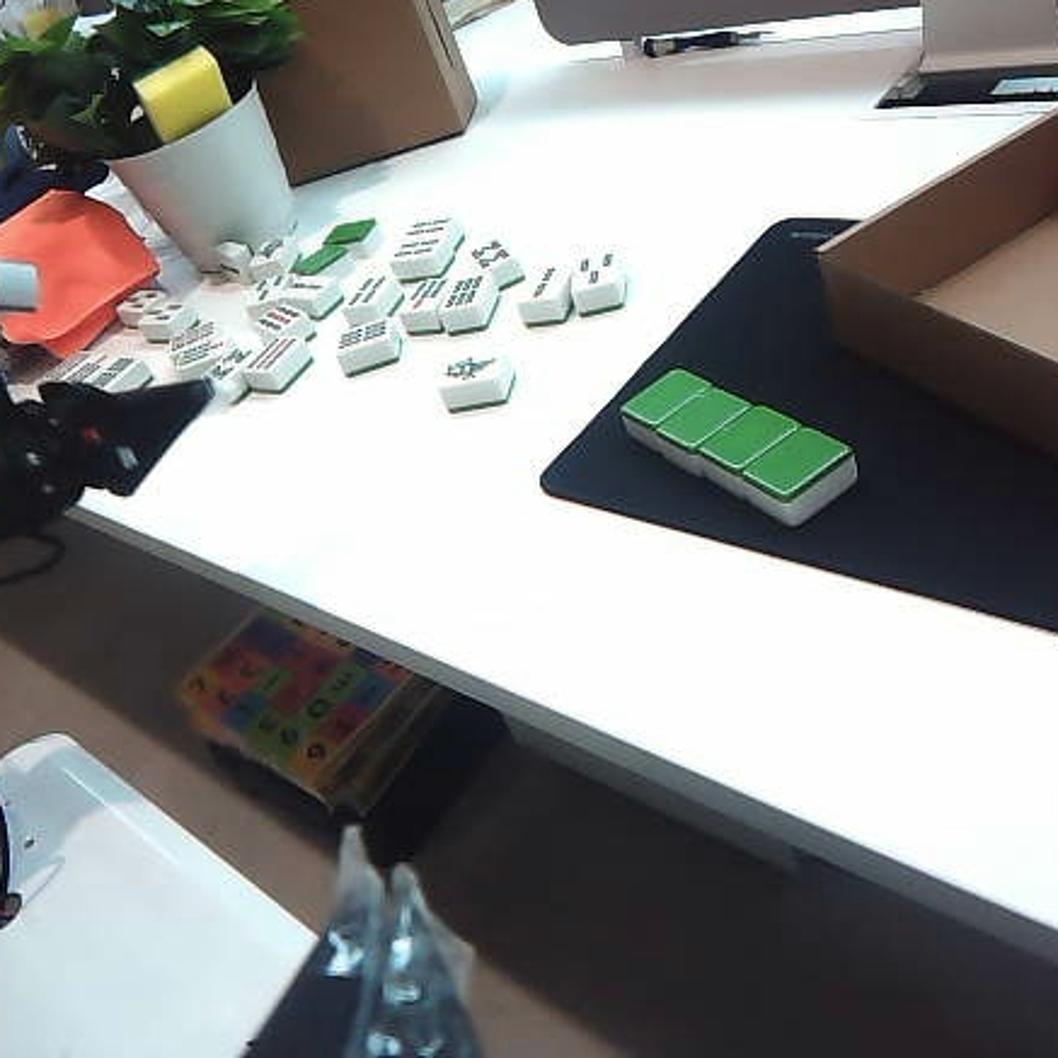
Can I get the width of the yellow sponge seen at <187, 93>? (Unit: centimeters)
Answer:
7.7 cm
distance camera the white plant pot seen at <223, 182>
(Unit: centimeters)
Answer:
104.4 cm
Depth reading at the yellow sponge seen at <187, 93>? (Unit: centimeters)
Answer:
99.2 cm
